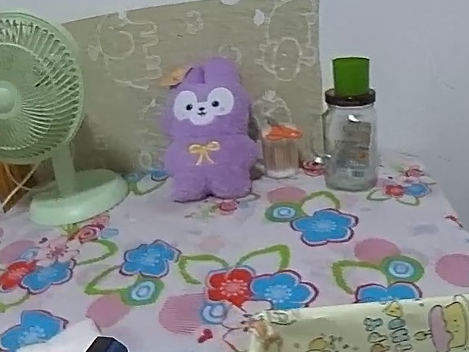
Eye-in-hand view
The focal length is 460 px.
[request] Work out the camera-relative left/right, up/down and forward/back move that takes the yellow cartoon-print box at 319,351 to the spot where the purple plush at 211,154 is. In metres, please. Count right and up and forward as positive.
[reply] (-0.135, 0.179, 0.340)
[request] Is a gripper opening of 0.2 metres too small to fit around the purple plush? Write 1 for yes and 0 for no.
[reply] 0
